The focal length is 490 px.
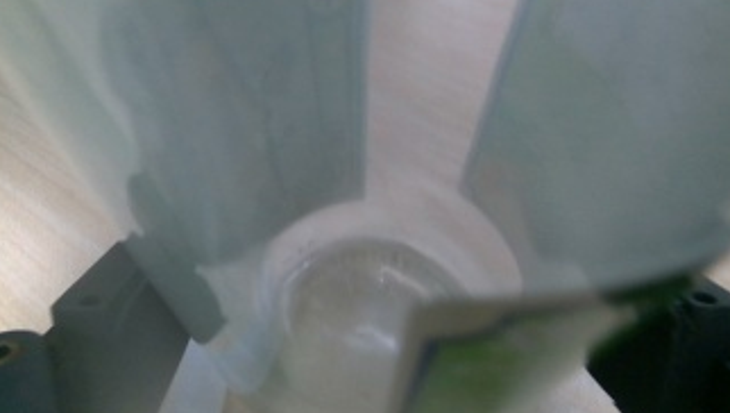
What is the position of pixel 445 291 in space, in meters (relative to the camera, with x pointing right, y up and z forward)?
(0.018, -0.019, 0.114)

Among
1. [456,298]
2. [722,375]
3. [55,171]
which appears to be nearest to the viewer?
[722,375]

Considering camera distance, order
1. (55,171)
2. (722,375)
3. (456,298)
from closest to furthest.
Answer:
(722,375) → (456,298) → (55,171)

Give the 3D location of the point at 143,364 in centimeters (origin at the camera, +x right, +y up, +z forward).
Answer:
(-3.3, -2.4, 7.1)

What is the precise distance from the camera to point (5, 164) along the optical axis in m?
0.151

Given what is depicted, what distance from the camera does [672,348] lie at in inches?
2.69

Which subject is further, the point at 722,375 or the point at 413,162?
the point at 413,162

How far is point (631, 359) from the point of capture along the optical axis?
75 mm

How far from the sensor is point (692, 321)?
0.220ft

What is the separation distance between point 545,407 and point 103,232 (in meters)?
0.123

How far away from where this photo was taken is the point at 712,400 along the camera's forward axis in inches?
2.69

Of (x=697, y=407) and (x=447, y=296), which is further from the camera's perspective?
(x=447, y=296)

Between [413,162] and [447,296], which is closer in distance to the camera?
[447,296]

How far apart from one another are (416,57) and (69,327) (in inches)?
5.98

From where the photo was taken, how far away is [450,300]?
0.112 meters

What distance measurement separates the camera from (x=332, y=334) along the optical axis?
10.4 centimetres

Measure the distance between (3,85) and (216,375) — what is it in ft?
0.495

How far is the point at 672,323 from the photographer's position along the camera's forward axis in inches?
2.69

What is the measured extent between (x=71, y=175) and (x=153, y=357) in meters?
0.101

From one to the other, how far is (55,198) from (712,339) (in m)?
0.161

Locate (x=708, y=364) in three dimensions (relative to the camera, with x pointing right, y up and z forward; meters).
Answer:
(0.045, -0.021, 0.069)

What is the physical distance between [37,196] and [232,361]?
94mm

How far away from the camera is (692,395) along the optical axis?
70 millimetres
